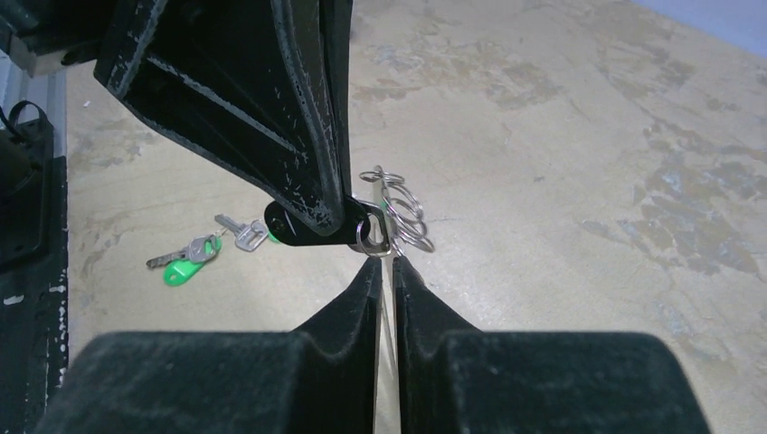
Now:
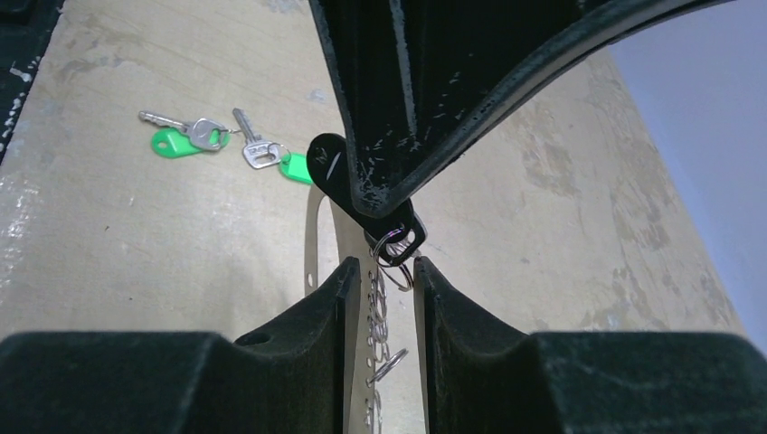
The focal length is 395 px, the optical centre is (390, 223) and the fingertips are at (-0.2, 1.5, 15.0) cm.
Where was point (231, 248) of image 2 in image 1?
[261, 322]
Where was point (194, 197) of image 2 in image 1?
[213, 301]
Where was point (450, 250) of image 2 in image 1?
[457, 213]
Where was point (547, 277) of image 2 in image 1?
[571, 179]
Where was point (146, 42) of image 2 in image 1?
[131, 212]
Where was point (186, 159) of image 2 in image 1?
[195, 276]
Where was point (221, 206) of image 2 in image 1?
[237, 296]
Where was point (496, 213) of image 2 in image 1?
[486, 157]
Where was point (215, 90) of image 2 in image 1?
[195, 213]
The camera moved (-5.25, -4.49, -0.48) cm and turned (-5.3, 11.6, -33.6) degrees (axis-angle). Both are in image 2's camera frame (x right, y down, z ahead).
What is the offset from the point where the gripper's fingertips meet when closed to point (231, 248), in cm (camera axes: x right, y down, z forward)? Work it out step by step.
Same point in image 1: (261, 322)
Lens distortion: small
Corrected for the turn = (261, 322) rotated by (5.3, -11.6, 33.6) degrees = (144, 174)
Parallax in x = 144 − 231 = -87 px
Pixels from centre = 144 − 390 = -246 px
Depth = (focal length × move right − pixels from centre × move ahead) ÷ parallax = (395 × (-5.25) − (-246) × (-0.48)) ÷ (-87) = (-2073.75 − 118.08) ÷ (-87) = -2191.83 ÷ (-87) = 25.2 cm
Right of the camera = (x − centre x) × depth ÷ focal length = (231 − 390) × 25.2 ÷ 395 = -10.1 cm
Down from the camera = (y − centre y) × depth ÷ focal length = (248 − 223) × 25.2 ÷ 395 = 1.6 cm
From the fingertips = (right, down, depth) − fingertips = (-10.1, 1.6, 25.2) − (-0.2, 1.5, 15.0) = (-9.9, 0.1, 10.2) cm
Between the fingers? no
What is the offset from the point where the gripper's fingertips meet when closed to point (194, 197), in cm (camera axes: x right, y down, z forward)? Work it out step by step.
Same point in image 1: (213, 301)
Lens distortion: small
Corrected for the turn = (213, 301) rotated by (5.3, -11.6, 33.6) degrees = (105, 124)
Parallax in x = 105 − 194 = -89 px
Pixels from centre = 105 − 390 = -285 px
Depth = (focal length × move right − pixels from centre × move ahead) ÷ parallax = (395 × (-5.25) − (-285) × (-0.48)) ÷ (-89) = (-2073.75 − 136.8) ÷ (-89) = -2210.55 ÷ (-89) = 24.8 cm
Right of the camera ≈ -12.5 cm
Down from the camera ≈ -1.6 cm
From the fingertips = (right, down, depth) − fingertips = (-12.5, -1.6, 24.8) − (-0.2, 1.5, 15.0) = (-12.3, -3.1, 9.8) cm
Between the fingers? no
